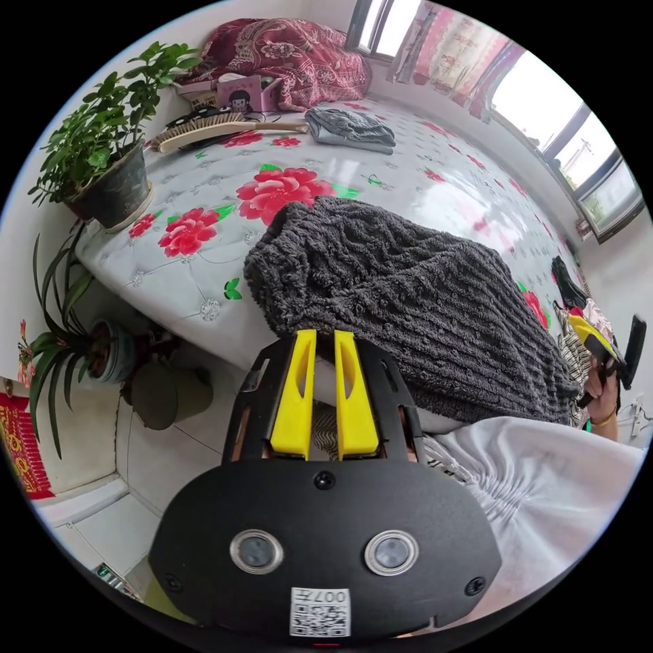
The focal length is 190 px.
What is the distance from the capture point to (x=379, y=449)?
62mm

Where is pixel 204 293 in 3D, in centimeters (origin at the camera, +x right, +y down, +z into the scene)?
(-18.0, -5.4, 24.1)

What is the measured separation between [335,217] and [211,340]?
0.776 feet

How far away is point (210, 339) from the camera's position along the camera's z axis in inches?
9.35

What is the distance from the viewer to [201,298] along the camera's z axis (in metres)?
0.239

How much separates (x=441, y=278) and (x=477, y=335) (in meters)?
0.116

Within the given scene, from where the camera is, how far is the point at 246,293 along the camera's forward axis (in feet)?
0.816

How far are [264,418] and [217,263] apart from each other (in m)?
0.276

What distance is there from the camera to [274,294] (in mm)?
174

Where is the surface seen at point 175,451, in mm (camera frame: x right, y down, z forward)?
(-917, 722, 779)

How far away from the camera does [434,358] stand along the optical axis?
0.233m

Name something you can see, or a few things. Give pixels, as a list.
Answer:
- potted plant [102,162]
- bed [408,156]

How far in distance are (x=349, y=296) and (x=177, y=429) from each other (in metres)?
1.251

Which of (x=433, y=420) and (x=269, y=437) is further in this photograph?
(x=433, y=420)

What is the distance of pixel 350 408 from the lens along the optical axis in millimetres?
74

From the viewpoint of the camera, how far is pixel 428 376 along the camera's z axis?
0.725 feet

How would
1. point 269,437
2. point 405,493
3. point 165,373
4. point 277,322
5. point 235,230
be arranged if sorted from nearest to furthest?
point 405,493 → point 269,437 → point 277,322 → point 235,230 → point 165,373
